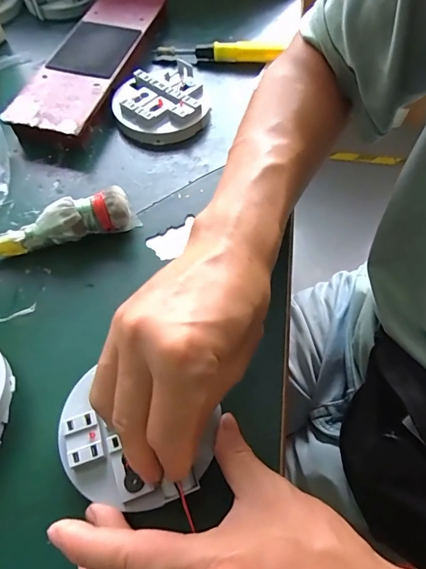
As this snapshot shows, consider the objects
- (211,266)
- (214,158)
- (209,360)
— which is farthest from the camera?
(214,158)

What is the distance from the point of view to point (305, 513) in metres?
0.21

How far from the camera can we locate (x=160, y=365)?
0.18 m

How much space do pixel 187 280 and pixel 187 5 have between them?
0.50 m

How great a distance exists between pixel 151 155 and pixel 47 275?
165mm

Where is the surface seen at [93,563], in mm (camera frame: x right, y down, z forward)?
(-57, 134, 187)

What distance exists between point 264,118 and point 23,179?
0.800 ft

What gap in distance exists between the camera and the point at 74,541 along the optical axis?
192 mm

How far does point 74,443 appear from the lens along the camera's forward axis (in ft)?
0.81

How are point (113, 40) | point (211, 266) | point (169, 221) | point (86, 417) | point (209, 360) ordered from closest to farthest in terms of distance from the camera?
point (209, 360)
point (211, 266)
point (86, 417)
point (169, 221)
point (113, 40)

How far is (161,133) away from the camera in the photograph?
0.41m

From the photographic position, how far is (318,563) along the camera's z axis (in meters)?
0.18

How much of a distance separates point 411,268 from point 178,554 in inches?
9.98

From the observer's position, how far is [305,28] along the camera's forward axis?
0.31m

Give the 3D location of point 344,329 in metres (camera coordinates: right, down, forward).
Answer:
(0.146, 0.051, 0.428)

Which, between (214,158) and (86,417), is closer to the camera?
(86,417)

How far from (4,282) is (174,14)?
0.42 m

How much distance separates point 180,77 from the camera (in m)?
0.46

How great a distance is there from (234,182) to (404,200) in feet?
0.43

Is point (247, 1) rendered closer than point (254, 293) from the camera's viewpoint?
No

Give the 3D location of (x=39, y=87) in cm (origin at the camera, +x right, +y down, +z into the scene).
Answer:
(-17.9, -20.5, 43.1)

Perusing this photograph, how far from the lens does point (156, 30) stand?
509mm

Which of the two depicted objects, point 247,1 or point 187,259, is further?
point 247,1
